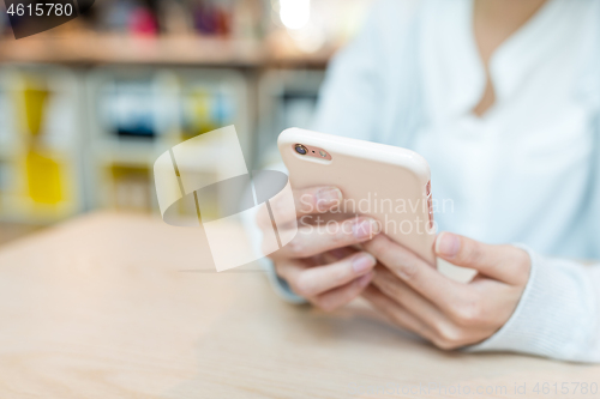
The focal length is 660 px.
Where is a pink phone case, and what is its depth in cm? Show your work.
Position in the image: (369, 182)
Edge pixels: (282, 132), (432, 221)
Span in the image = sqrt((432 - 282)^2 + (221 - 132)^2) = 174 px
True span ≈ 8.1 cm
Depth = focal length * true span / span in the image = 660 * 8.1 / 174 = 30.7 cm
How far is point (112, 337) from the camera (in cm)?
35.0
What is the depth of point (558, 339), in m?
0.329
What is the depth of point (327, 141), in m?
0.299
